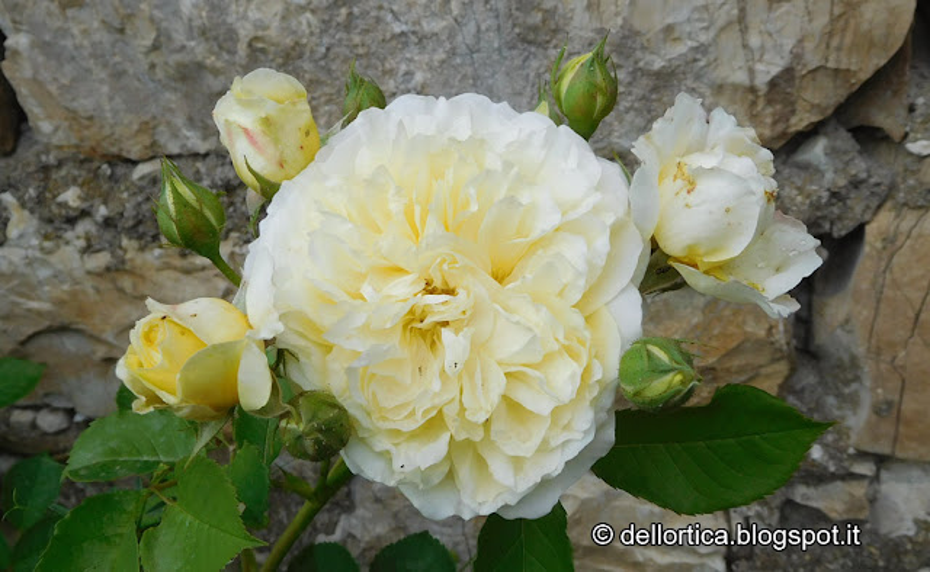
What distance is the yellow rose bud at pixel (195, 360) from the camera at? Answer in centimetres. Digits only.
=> 28.1
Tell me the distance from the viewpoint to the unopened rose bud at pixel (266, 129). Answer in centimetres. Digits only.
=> 31.7
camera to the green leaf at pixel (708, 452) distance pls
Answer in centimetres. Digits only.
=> 34.5
